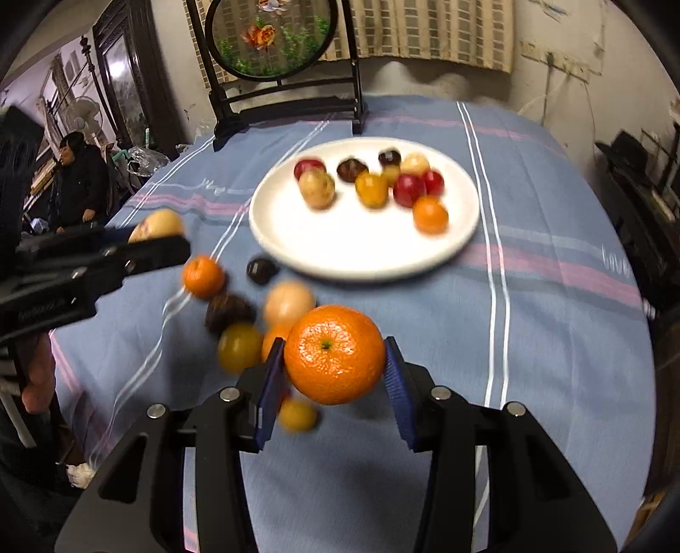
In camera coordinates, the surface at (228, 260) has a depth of 28.4cm.
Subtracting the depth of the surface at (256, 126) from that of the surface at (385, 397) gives -39.5cm.
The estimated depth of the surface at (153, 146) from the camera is 123.5cm.
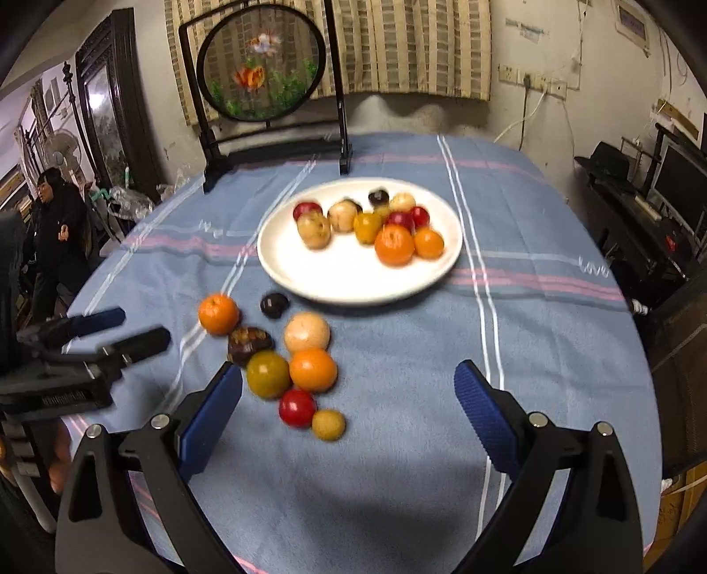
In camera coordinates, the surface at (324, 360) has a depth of 21.5cm.
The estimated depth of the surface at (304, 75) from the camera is 43.5cm.
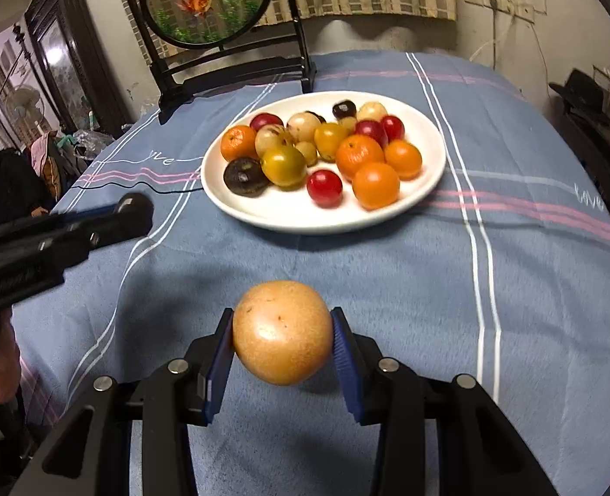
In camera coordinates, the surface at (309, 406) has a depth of 14.2cm.
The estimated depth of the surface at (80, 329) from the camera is 19.7cm.
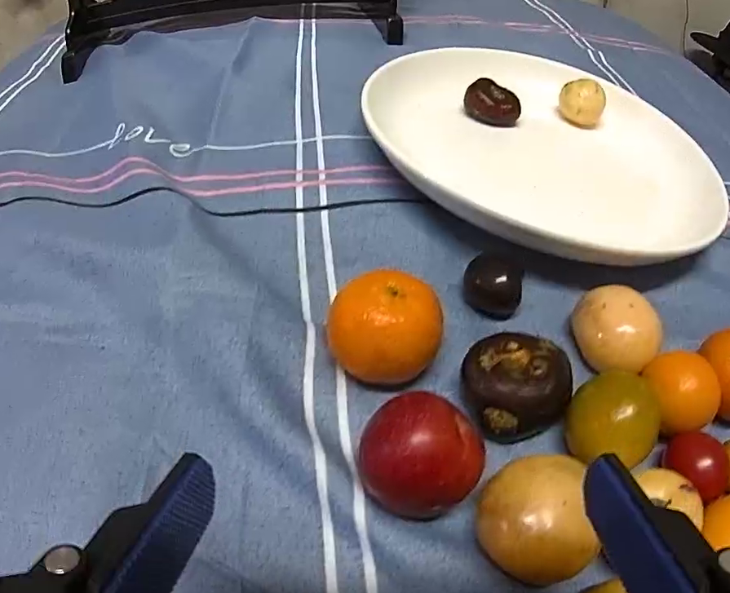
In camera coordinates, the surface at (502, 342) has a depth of 19.7cm.
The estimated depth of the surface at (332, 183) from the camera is 29.1cm.
